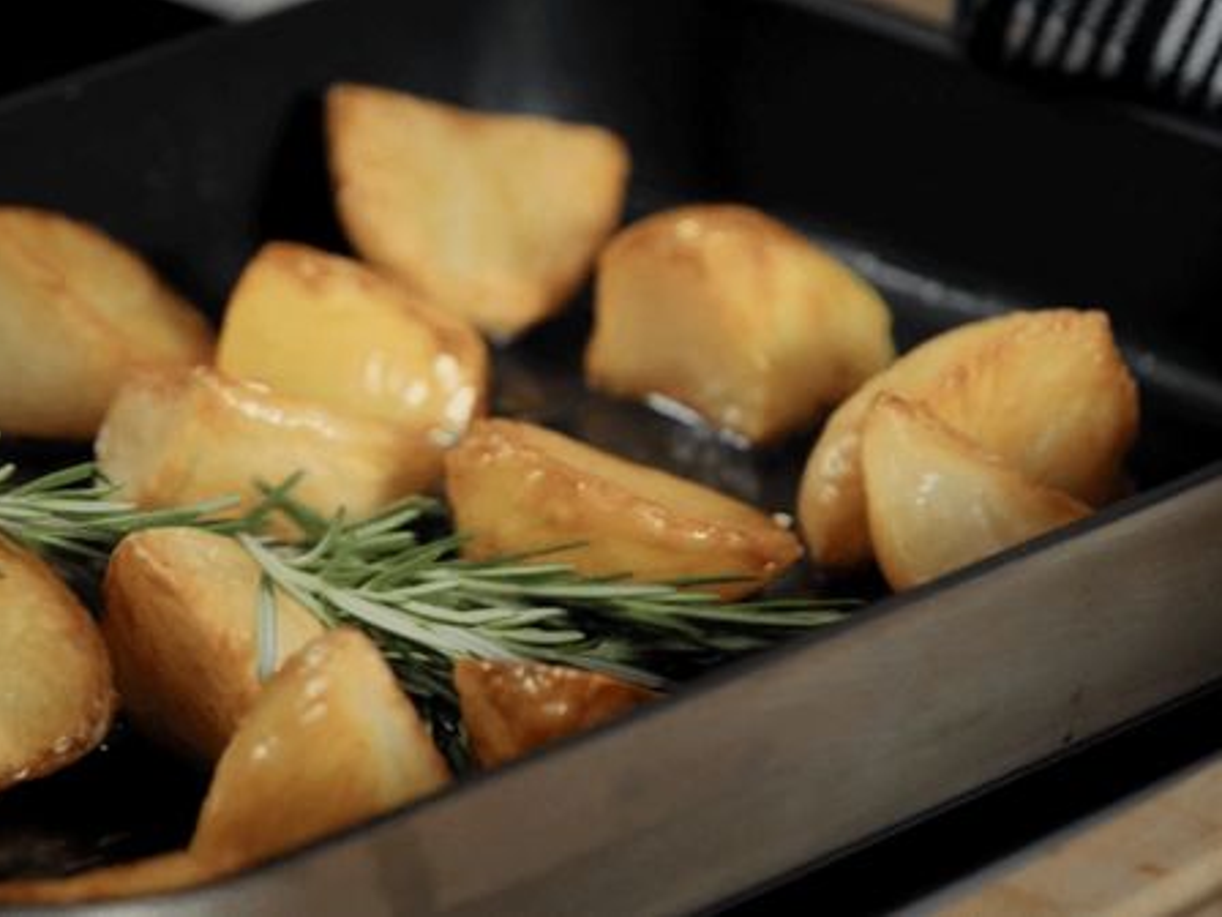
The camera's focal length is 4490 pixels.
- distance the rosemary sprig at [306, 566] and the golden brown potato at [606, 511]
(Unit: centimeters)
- Around 4.6 cm.
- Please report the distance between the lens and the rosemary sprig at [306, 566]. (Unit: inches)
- The camera is 25.9 in from the rosemary sprig at [306, 566].
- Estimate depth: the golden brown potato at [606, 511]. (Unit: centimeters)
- Close to 66.6 cm.
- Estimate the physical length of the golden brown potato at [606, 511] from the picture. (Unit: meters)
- My estimate is 0.054 m.
